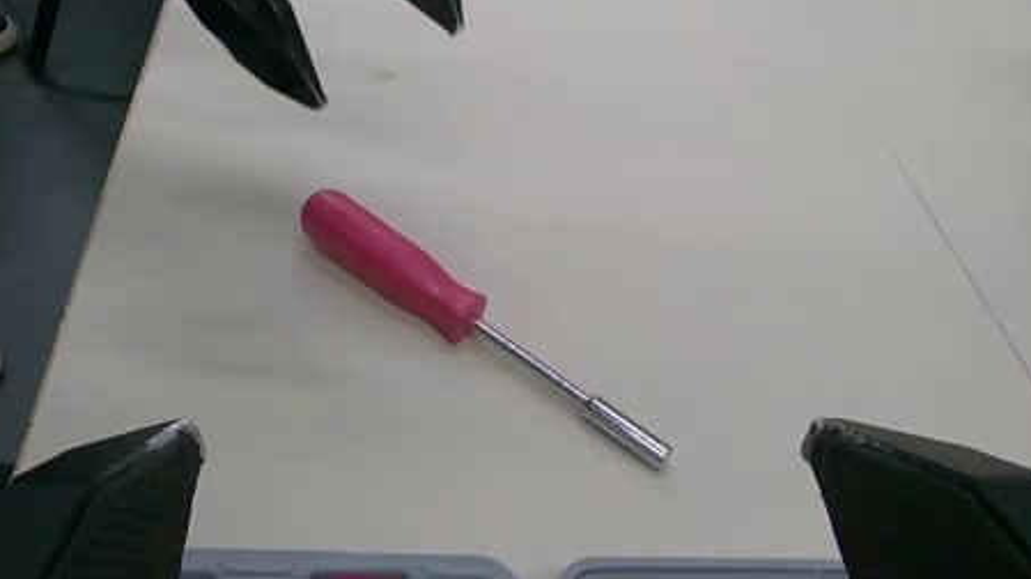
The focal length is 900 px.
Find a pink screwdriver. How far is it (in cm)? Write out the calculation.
Position in the image: (338, 224)
Edges: (307, 204), (663, 463)
Apparent span = √((663 − 307)² + (463 − 204)²) = 440 px
Physical span ≈ 17.1 cm
Distance = focal length × physical span / apparent span = 900 × 17.1 / 440 = 35.0 cm
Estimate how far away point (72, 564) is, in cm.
6.7
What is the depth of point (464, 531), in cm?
29.3
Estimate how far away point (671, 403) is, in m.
0.339
